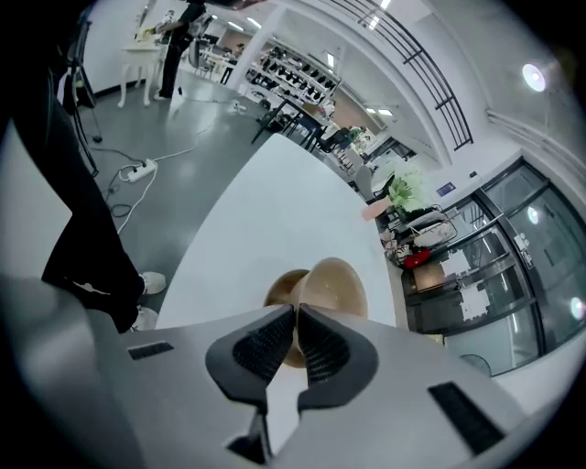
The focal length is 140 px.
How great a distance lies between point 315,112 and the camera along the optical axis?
1336 millimetres

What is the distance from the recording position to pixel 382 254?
1.828ft

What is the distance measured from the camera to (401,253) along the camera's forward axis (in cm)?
309.9

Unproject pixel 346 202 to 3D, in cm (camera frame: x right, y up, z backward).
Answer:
(21.0, 14.5, -55.5)

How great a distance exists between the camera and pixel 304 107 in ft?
4.243

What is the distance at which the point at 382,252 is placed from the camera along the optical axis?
56.5 cm

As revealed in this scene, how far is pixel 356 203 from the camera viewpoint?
24.16 inches

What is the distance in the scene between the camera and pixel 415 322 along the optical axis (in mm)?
2386

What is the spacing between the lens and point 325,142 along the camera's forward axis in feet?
11.268

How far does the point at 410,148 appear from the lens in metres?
4.696

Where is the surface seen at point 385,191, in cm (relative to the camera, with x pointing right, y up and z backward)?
(187.3, 96.4, -257.7)
